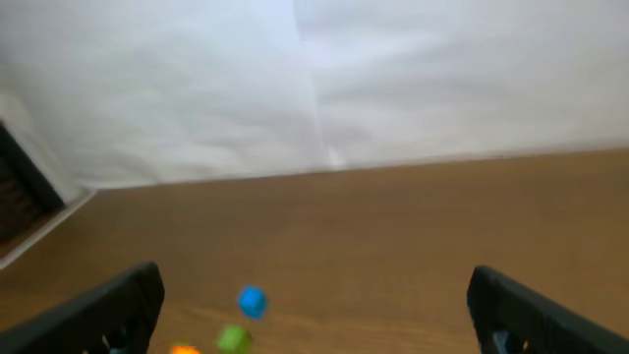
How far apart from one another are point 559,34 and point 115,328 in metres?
0.656

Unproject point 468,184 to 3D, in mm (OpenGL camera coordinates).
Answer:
(280, -7, -578)

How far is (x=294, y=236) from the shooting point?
1.874 feet

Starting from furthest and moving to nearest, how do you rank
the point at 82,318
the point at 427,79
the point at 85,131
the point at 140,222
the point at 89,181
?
the point at 89,181 → the point at 85,131 → the point at 140,222 → the point at 427,79 → the point at 82,318

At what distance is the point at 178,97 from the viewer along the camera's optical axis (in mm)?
752

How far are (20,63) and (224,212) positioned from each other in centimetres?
68.0

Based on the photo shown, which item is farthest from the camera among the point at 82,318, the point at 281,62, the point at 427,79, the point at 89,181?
the point at 89,181

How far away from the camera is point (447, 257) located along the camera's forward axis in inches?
17.68

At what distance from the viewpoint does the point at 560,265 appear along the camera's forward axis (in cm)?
39.4

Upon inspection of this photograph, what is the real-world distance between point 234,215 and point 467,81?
0.518m

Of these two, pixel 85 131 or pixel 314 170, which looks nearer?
pixel 314 170

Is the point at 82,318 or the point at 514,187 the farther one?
the point at 514,187

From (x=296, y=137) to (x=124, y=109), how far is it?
0.458 meters

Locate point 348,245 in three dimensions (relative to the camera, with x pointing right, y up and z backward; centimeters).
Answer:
(5.7, -10.4, -51.7)

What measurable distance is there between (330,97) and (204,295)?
432mm

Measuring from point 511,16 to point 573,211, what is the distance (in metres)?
0.312

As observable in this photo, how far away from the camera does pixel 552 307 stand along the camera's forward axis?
0.235ft

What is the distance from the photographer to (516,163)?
0.594 meters

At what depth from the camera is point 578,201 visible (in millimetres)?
478

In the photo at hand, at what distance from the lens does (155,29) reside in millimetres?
671

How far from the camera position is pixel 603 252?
1.298 ft

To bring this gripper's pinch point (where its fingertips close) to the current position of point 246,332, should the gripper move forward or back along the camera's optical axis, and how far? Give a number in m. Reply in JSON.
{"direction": "forward", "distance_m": 0.292}

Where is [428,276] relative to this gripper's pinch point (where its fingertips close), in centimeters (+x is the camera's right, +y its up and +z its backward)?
(15.3, -9.8, -32.9)

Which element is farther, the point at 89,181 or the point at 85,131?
the point at 89,181

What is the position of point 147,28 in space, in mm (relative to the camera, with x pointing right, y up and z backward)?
(-349, 322, -674)

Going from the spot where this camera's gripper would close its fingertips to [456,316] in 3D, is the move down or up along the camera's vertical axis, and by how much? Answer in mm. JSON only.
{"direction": "down", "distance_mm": 127}

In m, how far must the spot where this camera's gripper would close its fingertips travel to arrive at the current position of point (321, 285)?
0.381
